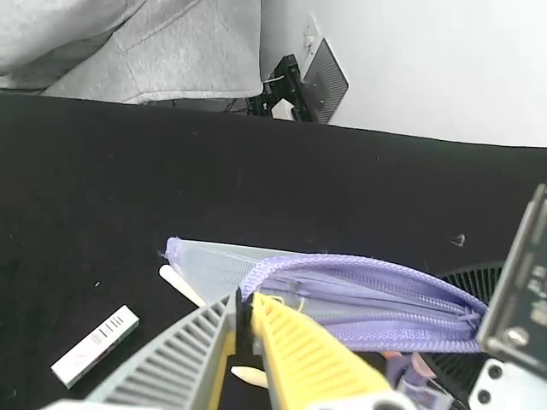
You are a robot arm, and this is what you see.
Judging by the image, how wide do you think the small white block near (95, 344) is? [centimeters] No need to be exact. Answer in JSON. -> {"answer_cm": 2}
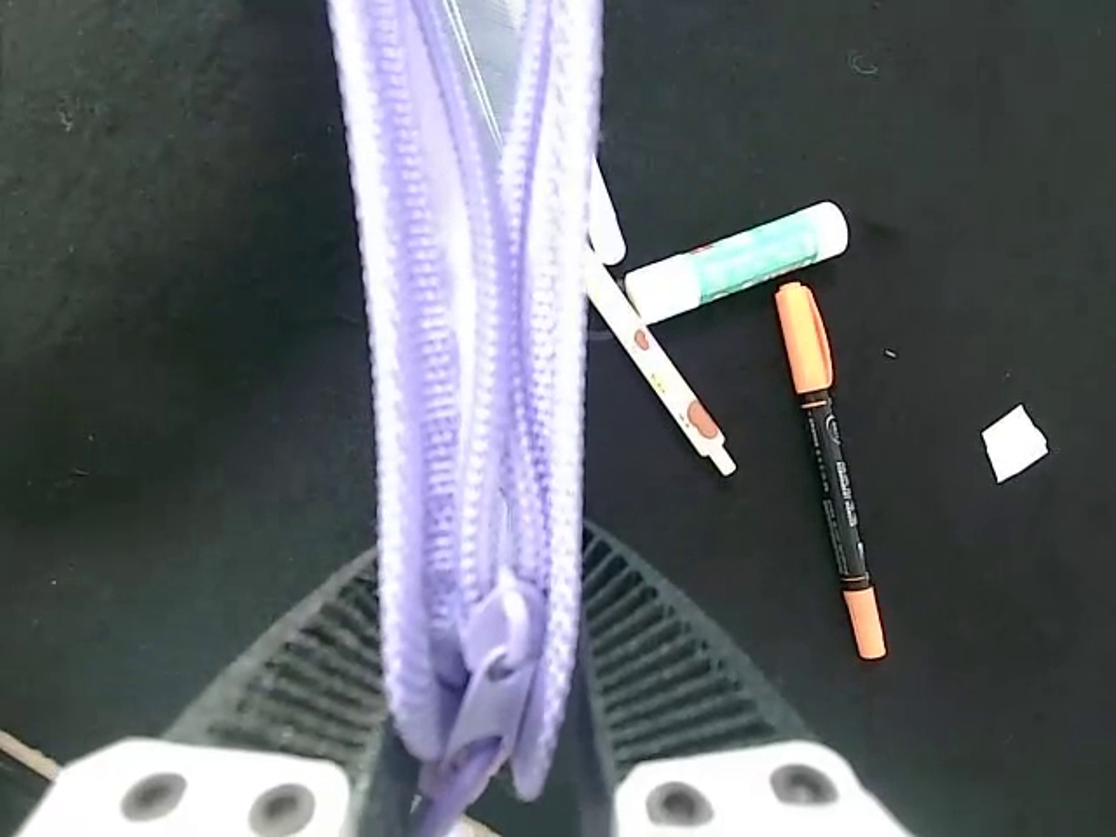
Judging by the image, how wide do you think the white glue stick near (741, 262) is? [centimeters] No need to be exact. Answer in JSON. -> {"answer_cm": 2}
